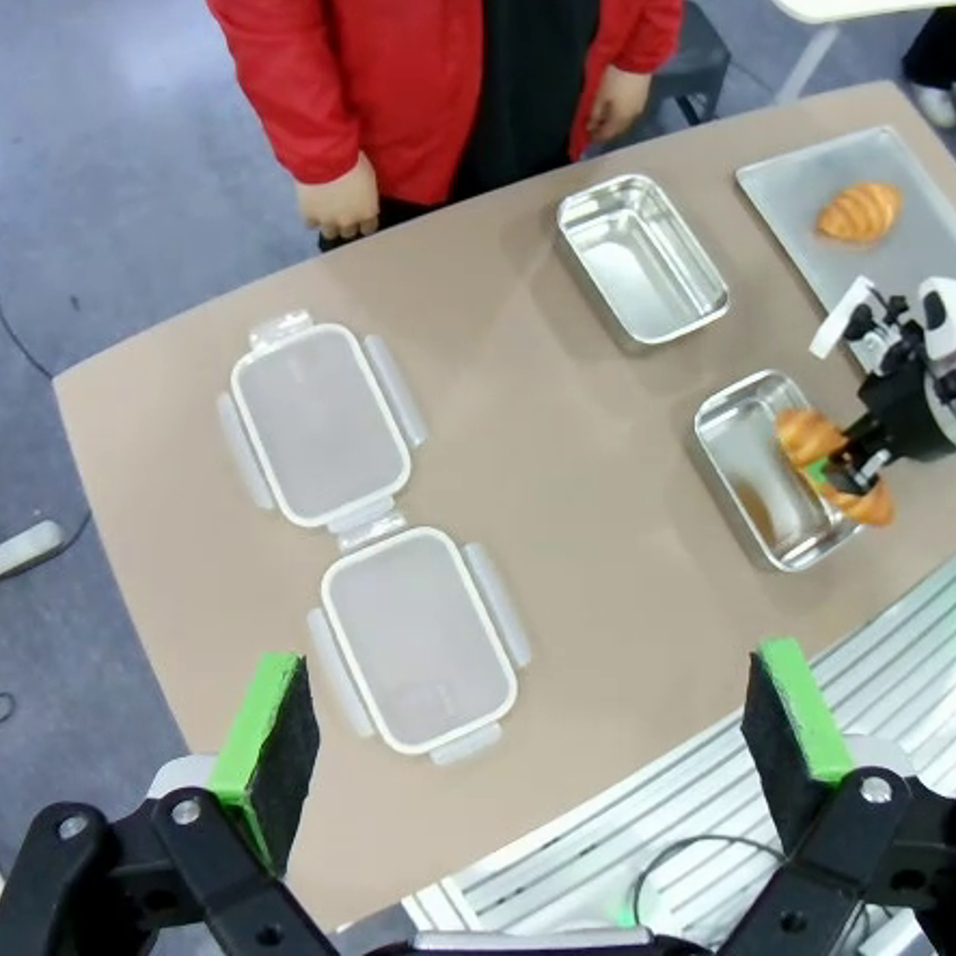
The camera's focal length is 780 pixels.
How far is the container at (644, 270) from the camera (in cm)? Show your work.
Physical size ≈ 18.4 cm
Edges: (592, 188), (684, 333)
Size in the image = √((684 − 592)² + (333 − 188)²) = 172 px
Distance = focal length × physical size / size in the image = 780 × 18.4 / 172 = 83.4 cm
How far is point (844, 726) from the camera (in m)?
0.858
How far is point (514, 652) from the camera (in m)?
0.691
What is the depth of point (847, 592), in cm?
76.0
